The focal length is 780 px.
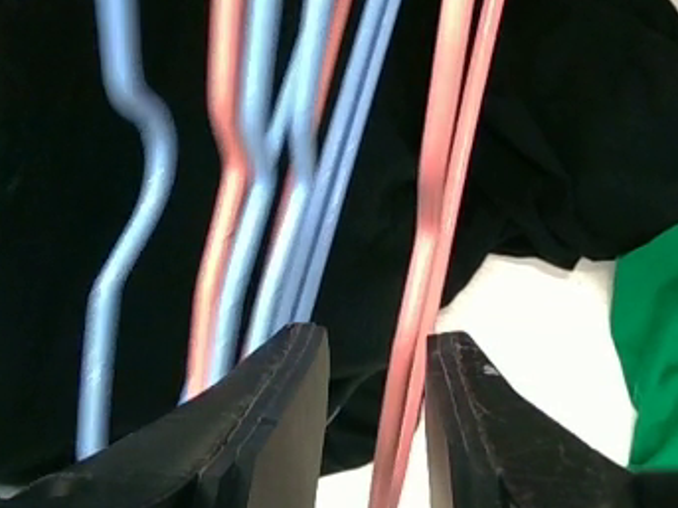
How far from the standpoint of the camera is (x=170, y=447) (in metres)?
0.087

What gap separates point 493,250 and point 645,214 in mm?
88

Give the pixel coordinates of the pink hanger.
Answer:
[449, 165]

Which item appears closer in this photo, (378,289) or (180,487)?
(180,487)

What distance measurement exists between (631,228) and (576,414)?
0.368 ft

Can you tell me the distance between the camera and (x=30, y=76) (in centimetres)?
13.2

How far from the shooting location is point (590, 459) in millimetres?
80

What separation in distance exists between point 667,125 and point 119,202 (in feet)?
1.120

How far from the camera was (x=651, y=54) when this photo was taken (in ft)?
1.365

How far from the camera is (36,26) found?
0.132 metres

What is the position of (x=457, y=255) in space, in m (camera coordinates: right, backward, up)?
(0.067, -0.432, -0.001)

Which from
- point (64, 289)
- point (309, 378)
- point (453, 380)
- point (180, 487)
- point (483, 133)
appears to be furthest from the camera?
point (483, 133)

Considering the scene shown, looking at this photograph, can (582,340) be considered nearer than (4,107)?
No

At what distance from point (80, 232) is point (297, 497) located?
6.6 centimetres

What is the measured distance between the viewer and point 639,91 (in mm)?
414

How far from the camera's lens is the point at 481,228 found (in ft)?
1.406

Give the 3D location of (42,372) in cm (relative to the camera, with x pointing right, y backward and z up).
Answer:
(-5.7, -15.4, -2.3)

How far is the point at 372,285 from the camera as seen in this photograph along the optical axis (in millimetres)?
326
